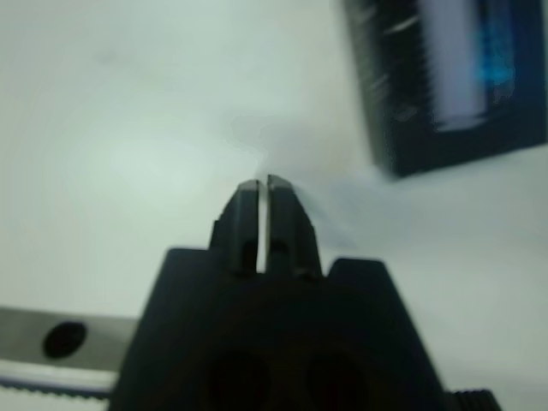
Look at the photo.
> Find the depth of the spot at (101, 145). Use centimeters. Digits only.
11.5
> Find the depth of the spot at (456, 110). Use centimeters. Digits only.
9.8
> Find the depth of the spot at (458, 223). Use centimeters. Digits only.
12.0
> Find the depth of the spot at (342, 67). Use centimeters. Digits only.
9.7
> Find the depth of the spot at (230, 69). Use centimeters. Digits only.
10.0
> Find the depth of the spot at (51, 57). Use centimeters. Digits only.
10.2
